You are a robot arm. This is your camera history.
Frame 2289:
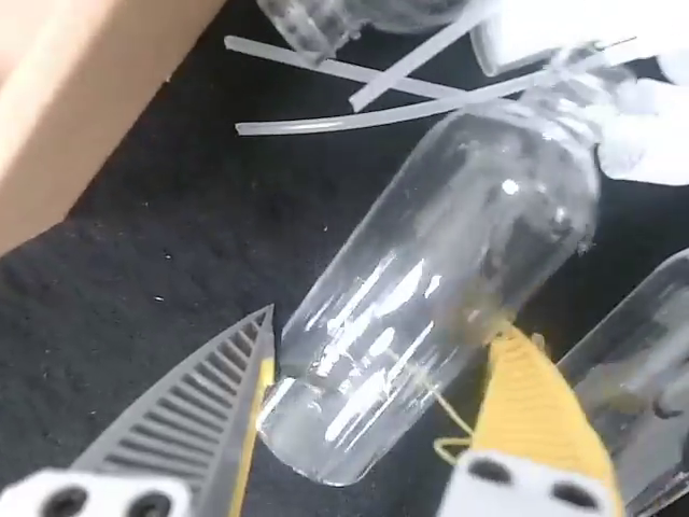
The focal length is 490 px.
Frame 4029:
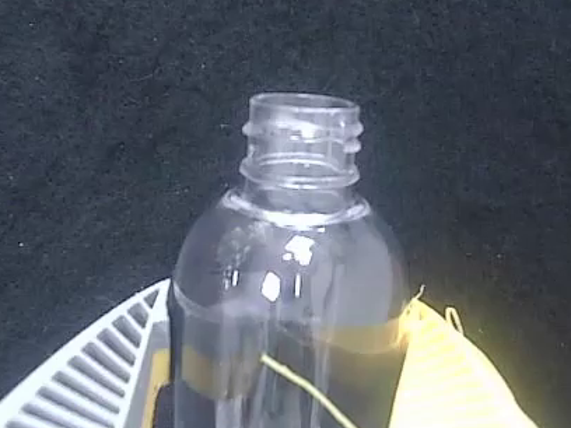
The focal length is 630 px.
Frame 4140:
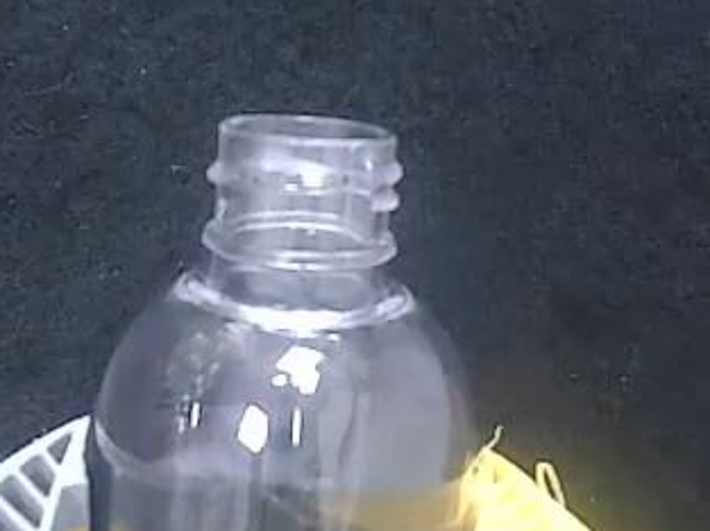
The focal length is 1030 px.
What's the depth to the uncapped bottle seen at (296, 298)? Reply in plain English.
About 0.11 metres.
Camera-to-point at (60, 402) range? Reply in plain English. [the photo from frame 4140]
Approximately 0.16 metres.
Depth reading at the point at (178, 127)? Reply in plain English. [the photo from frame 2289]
I'd say 0.14 metres.
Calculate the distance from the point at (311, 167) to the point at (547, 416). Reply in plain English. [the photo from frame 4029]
Around 0.11 metres, point to point.
